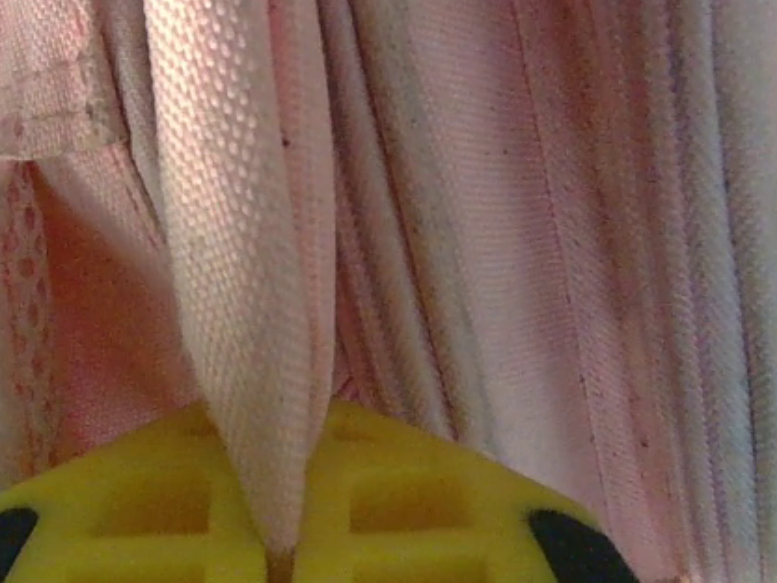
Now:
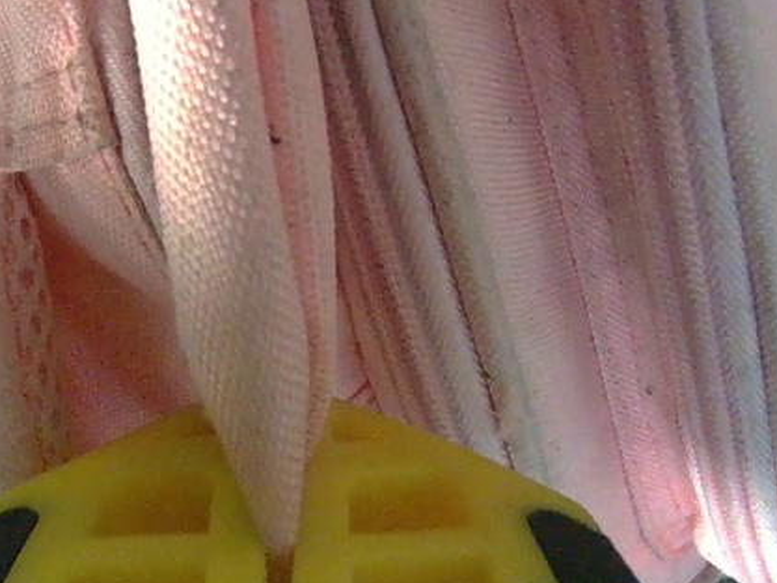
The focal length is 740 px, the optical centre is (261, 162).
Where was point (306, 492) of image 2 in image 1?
on the gripper
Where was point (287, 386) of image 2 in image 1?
moved
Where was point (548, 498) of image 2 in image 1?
on the gripper
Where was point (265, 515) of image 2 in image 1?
on the gripper
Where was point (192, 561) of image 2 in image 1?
on the gripper
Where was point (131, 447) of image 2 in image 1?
on the gripper
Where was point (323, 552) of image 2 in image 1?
on the gripper
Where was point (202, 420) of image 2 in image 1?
on the gripper
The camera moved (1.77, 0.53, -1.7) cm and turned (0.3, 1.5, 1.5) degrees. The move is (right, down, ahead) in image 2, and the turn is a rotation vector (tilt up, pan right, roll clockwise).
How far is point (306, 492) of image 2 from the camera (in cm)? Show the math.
In image 1: it moves with the camera, so can't triangulate
Depth: about 6.6 cm
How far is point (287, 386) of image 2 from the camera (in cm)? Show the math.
In image 1: it moved, so can't triangulate
Depth: about 6.6 cm
